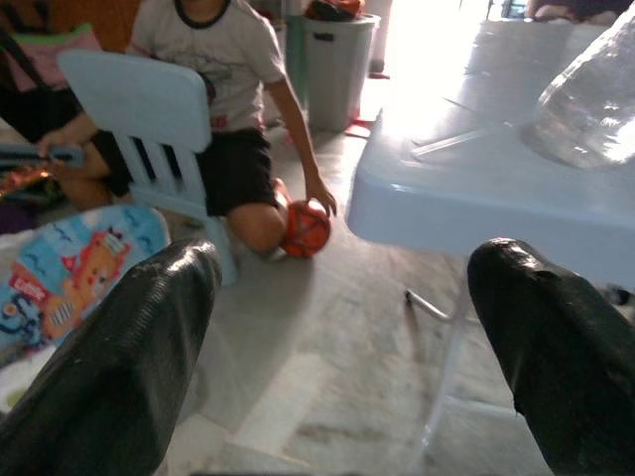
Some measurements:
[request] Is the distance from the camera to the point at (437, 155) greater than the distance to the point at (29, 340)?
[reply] No
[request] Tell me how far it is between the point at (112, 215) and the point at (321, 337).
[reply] About 22.6 inches
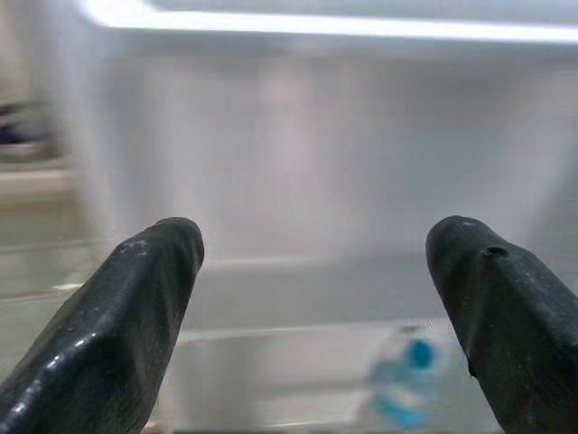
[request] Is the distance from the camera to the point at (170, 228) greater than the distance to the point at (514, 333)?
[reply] Yes
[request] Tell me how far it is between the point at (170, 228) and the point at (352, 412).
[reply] About 17.6 inches
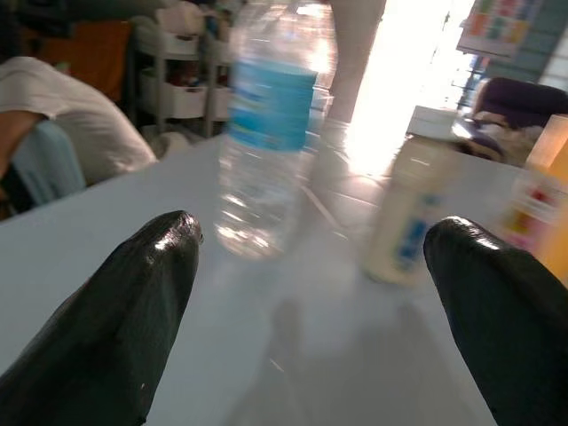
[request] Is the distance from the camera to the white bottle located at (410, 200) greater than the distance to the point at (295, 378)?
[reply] Yes
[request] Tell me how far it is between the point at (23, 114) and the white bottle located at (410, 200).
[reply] About 33.9 inches
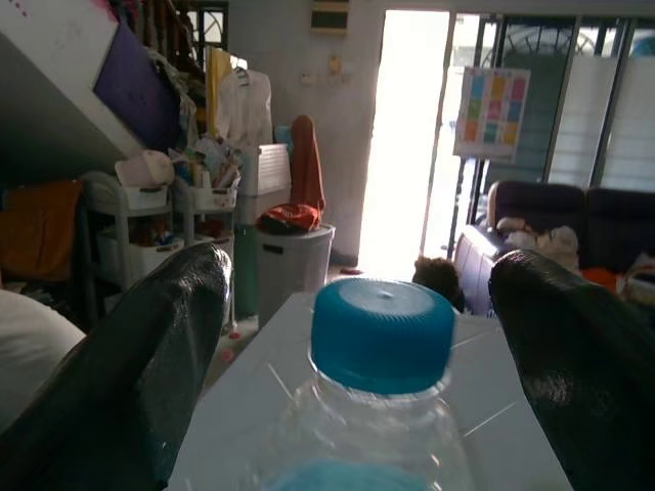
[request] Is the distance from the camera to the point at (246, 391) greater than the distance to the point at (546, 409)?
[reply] Yes
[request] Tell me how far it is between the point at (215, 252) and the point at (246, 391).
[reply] About 13.8 inches
